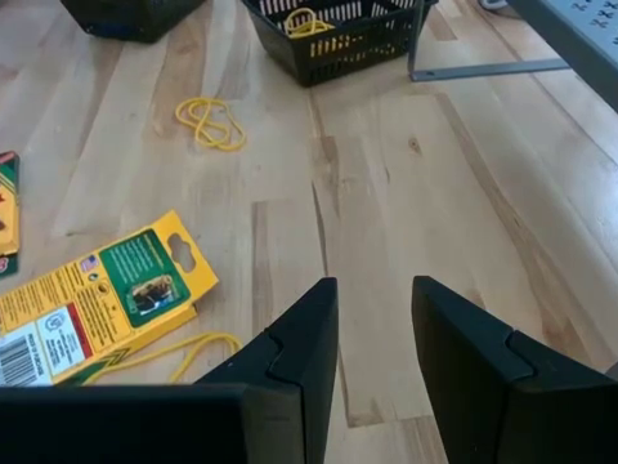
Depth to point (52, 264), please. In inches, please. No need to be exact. Around 11 inches.
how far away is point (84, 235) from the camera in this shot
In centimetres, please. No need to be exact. Roughly 28 centimetres.
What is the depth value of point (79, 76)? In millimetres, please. Estimated at 415 millimetres.
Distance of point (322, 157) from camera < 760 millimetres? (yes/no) yes
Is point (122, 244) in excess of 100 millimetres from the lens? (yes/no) yes
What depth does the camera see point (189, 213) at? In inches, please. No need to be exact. Close to 11 inches.
